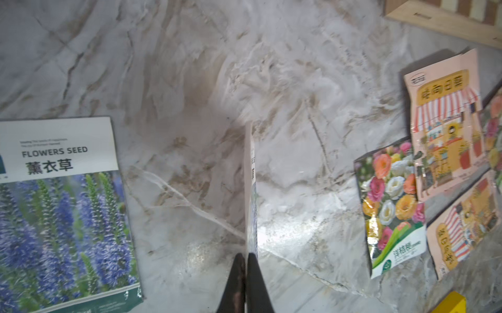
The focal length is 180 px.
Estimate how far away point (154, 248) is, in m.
0.171
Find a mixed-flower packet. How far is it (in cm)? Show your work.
Pixel: (393, 210)
Endpoints: (383, 148), (400, 262)
Size in pixels = √((400 - 383)² + (262 - 148)²) = 115 px
True size ≈ 17.4 cm
Distance = focal length × true size / size in pixels = 180 × 17.4 / 115 = 27.2 cm
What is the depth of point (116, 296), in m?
0.164
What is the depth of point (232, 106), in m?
0.178
